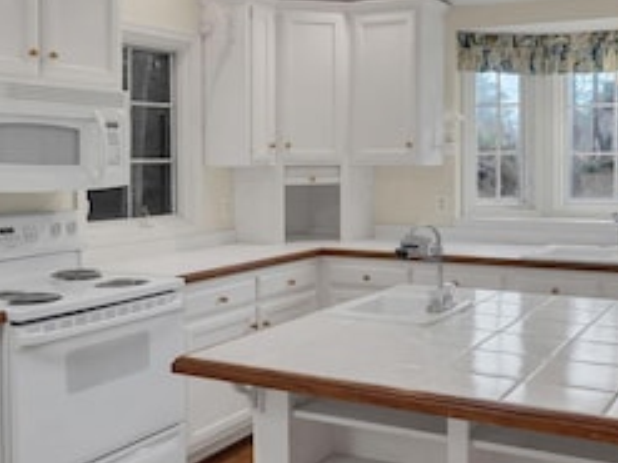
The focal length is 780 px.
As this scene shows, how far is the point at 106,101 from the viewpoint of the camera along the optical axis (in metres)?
3.41

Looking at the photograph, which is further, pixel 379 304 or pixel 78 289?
pixel 78 289

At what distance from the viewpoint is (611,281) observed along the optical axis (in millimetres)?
3426

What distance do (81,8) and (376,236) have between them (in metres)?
2.21

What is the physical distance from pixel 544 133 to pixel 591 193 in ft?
1.45

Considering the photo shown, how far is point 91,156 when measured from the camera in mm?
3311

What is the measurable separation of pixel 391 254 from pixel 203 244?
3.33 feet

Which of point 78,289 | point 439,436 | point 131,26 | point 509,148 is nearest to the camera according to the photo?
point 439,436

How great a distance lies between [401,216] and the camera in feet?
15.3

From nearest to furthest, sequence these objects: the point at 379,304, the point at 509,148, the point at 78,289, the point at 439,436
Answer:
the point at 439,436 → the point at 379,304 → the point at 78,289 → the point at 509,148

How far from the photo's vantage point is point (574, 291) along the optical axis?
3535mm

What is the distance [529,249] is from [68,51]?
2433mm

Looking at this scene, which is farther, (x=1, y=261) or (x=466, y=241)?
(x=466, y=241)

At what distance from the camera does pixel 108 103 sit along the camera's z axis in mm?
3422

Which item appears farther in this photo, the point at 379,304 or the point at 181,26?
the point at 181,26

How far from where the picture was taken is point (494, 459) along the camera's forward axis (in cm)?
199

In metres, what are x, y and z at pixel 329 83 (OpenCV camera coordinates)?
(0.12, -0.83, 4.31)

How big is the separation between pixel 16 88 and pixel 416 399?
2.10 meters

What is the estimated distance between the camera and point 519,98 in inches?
176

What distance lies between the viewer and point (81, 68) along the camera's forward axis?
10.7ft

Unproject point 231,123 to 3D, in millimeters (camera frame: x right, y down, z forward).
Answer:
(-391, -575, 4172)

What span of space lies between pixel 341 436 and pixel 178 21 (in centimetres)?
259

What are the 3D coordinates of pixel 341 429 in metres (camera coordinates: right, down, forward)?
(0.11, 0.56, 2.30)
